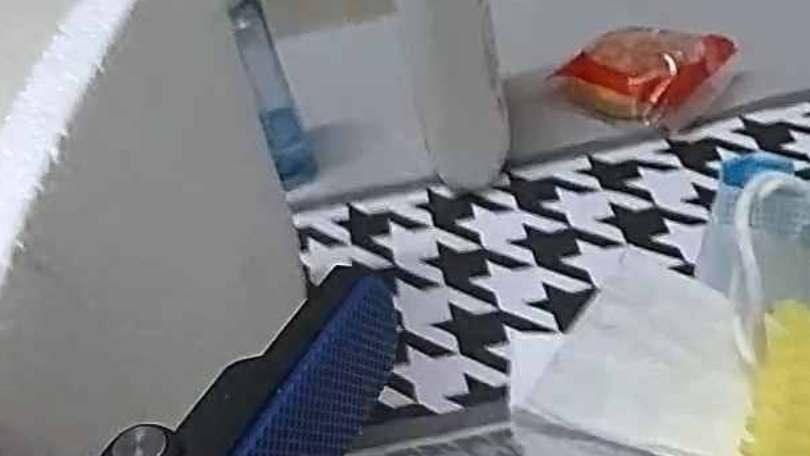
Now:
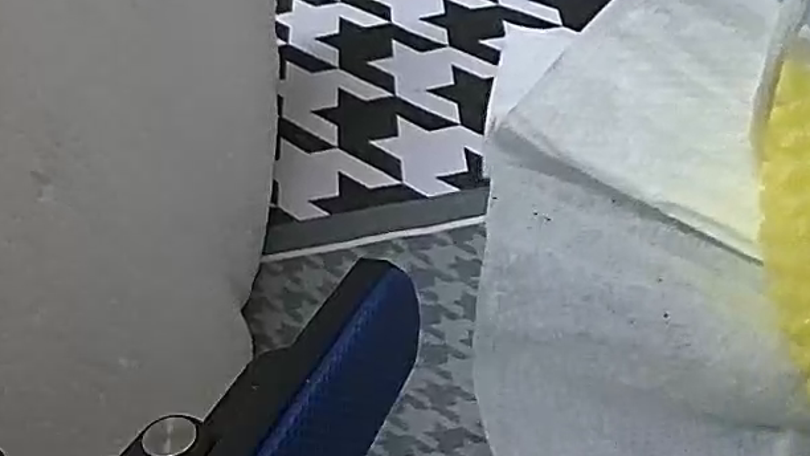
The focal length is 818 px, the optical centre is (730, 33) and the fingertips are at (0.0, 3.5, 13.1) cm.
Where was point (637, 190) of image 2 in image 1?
[629, 439]
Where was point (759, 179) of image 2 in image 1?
[720, 417]
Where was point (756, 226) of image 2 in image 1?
[720, 450]
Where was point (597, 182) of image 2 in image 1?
[598, 437]
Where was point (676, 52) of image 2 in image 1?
[647, 331]
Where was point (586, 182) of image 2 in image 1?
[590, 438]
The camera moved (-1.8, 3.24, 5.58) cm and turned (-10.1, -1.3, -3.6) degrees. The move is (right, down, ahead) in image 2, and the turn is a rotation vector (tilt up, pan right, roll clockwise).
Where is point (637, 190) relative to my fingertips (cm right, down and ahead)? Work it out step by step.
Same point in image 1: (629, 439)
Lens distortion: too large to triangulate
Estimated depth ≈ 12.8 cm
Right of the camera = (x - centre x) * depth / focal length = (637 - 730) * 12.8 / 818 = -1.5 cm
Down from the camera = (y - centre y) * depth / focal length = (190 - 33) * 12.8 / 818 = 2.5 cm
From the fingertips = (right, down, depth) - fingertips = (-1.5, 2.5, 12.8) - (0.0, 3.5, 13.1) = (-1.5, -1.0, -0.3) cm
If I closed now, would that point be between the fingertips? maybe
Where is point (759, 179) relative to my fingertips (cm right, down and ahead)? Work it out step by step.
Same point in image 1: (720, 417)
Lens distortion: too large to triangulate
Estimated depth ≈ 13.4 cm
Right of the camera = (x - centre x) * depth / focal length = (759 - 730) * 13.4 / 818 = 0.5 cm
Down from the camera = (y - centre y) * depth / focal length = (179 - 33) * 13.4 / 818 = 2.4 cm
From the fingertips = (right, down, depth) - fingertips = (0.5, 2.4, 13.4) - (0.0, 3.5, 13.1) = (0.5, -1.1, 0.3) cm
If I closed now, would that point be between the fingertips? maybe
